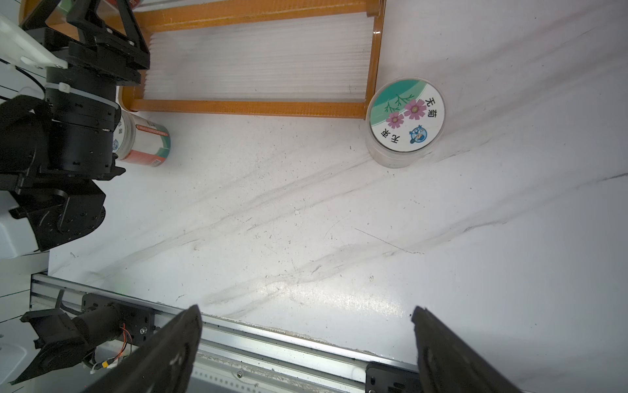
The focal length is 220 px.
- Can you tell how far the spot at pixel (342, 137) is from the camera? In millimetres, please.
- around 348 mm
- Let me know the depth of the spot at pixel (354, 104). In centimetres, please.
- around 32.4 cm
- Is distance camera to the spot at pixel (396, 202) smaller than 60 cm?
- yes
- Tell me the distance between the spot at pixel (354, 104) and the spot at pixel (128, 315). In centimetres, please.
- around 56.3 cm
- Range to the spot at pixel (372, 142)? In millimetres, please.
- around 263 mm
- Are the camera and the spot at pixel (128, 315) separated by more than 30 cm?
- yes
